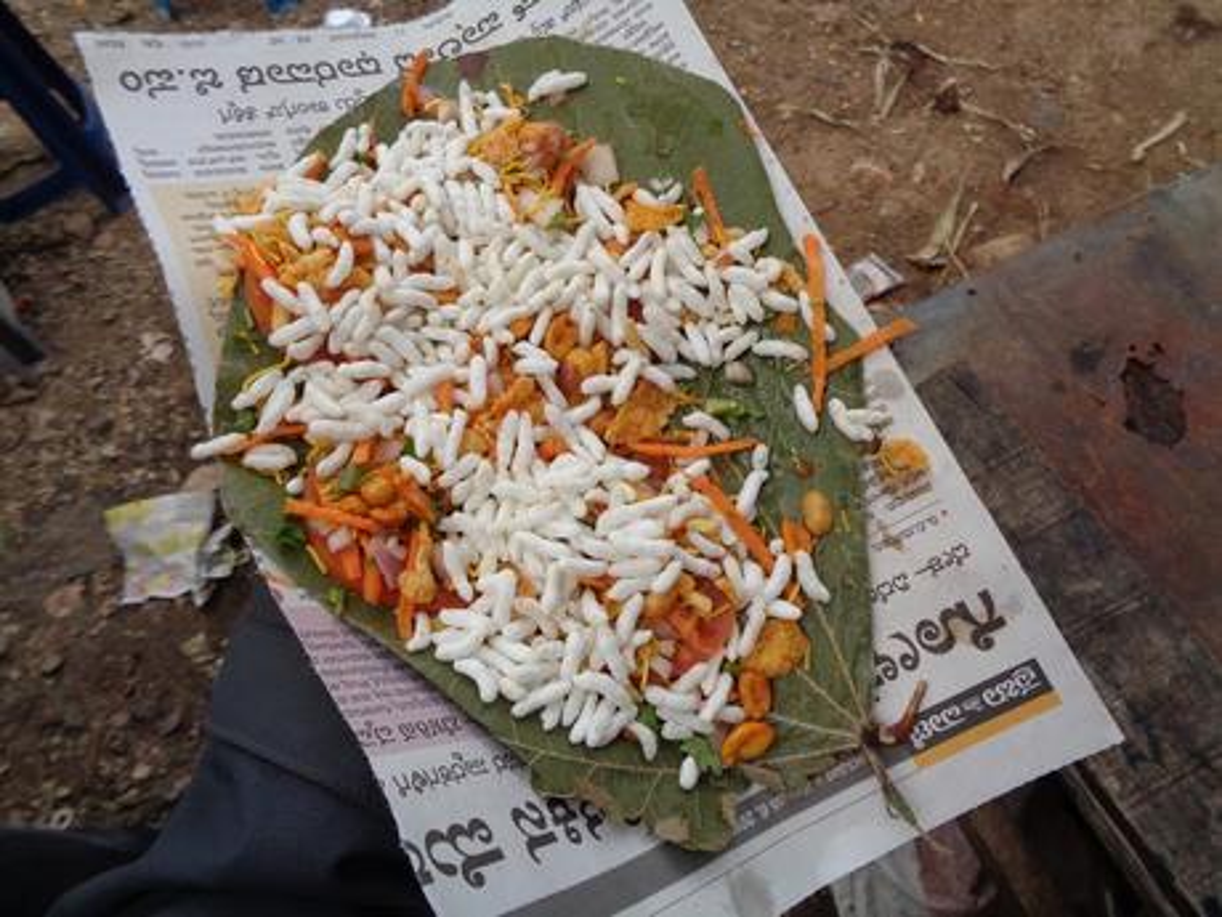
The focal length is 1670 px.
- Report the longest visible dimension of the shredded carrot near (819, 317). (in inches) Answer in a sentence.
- Based on the photo, the length of the shredded carrot near (819, 317) is estimated at 1.6 inches.
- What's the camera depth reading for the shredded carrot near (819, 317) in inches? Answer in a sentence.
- The shredded carrot near (819, 317) has a depth from the camera of 15.0 inches.
